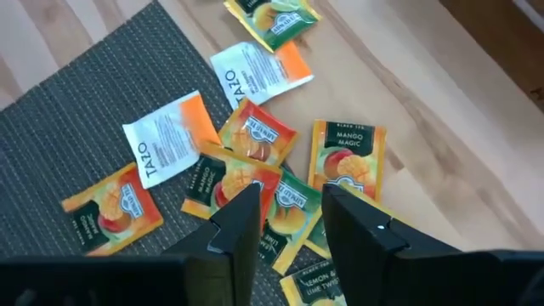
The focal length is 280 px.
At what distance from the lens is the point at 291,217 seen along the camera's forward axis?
0.24 metres

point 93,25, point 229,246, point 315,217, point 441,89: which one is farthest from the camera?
point 93,25

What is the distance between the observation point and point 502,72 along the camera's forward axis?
0.840ft

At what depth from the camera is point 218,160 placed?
9.72 inches

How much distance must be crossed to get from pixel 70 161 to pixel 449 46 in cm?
37.9

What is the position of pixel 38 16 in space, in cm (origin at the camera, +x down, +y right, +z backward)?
(-14.2, -24.4, -29.0)

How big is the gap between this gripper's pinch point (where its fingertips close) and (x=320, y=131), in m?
0.15

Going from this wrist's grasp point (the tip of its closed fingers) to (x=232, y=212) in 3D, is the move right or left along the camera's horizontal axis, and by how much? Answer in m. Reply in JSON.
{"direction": "left", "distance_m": 0.021}

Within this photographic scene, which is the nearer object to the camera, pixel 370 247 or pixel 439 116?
pixel 370 247

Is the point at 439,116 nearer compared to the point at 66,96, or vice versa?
the point at 439,116

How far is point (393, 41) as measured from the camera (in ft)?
0.87

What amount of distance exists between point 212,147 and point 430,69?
0.22 meters

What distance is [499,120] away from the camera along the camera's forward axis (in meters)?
0.25

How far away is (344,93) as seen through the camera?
261 mm

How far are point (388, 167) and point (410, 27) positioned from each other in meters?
0.14

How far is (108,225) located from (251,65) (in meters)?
0.20

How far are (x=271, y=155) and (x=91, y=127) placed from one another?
0.18 meters

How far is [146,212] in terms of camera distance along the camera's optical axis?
24.8cm

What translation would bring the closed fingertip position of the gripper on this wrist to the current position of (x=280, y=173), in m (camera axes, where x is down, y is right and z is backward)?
(0.001, -0.002, -0.126)

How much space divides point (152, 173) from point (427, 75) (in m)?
0.27

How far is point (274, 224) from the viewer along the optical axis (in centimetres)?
23.7

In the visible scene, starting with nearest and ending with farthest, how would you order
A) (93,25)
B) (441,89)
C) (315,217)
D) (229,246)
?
(229,246) → (315,217) → (441,89) → (93,25)

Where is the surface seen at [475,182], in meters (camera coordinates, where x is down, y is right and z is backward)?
(0.028, 0.182, -0.242)

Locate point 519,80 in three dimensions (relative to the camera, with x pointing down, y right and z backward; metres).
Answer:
(-0.064, 0.227, -0.249)

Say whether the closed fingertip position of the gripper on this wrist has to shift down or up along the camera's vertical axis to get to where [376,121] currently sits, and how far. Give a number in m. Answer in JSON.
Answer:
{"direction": "up", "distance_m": 0.046}

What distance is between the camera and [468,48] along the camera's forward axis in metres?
0.26

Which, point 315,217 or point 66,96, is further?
point 66,96
